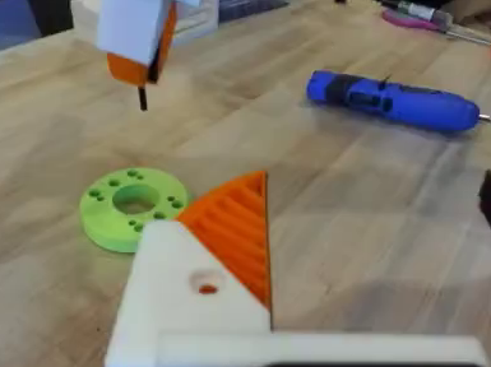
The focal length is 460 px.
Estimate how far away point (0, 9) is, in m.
1.459
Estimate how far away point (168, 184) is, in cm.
40.4
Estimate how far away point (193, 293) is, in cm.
13.0
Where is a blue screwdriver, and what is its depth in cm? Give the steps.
Location: (421, 107)
Edge pixels: (398, 122), (405, 85)
Size in the image = √((405 − 398)² + (122 − 85)²) = 38 px
Actual size ≈ 4.3 cm
Distance = focal length × actual size ÷ size in the image = 460 × 4.3 ÷ 38 = 52.1 cm
